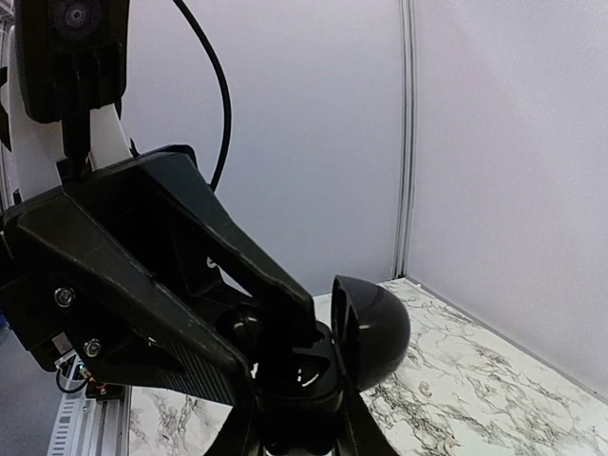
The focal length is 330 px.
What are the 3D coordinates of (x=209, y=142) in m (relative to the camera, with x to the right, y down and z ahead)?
(-0.188, -0.181, 0.684)

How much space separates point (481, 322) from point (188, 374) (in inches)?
29.04

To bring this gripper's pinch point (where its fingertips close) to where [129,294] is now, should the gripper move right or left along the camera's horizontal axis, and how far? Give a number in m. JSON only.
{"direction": "left", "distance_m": 0.040}

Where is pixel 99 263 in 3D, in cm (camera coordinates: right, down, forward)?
(-4.9, 0.9, 7.2)

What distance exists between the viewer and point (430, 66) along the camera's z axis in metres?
0.746

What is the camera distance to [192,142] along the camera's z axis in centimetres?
67.0

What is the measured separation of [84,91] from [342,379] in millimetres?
116

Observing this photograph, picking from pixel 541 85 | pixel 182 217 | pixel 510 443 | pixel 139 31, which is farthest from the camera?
pixel 139 31

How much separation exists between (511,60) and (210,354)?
2.438 feet

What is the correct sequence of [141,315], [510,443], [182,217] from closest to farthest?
[141,315]
[182,217]
[510,443]

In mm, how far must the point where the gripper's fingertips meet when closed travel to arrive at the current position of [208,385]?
32

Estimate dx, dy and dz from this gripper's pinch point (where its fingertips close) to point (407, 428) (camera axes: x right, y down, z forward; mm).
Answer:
(157, 235, 290)

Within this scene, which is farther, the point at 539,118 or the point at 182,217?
the point at 539,118

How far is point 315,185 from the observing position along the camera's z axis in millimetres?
803

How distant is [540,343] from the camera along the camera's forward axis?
1.651 ft

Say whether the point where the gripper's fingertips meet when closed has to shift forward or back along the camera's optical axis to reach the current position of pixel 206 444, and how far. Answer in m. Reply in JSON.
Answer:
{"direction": "forward", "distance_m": 0.268}

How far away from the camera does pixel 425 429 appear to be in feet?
1.238

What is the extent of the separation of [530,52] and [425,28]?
0.347 m

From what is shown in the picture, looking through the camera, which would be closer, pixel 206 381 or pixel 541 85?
pixel 206 381

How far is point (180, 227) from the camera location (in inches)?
3.81

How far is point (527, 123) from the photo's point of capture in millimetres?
511

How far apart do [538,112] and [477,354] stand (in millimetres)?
482

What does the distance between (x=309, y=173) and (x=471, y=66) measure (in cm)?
47.4

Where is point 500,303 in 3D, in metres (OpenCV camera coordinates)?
(0.451, 0.171, 0.611)

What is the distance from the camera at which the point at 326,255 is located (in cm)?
86.0

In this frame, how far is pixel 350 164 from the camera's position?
82.5cm
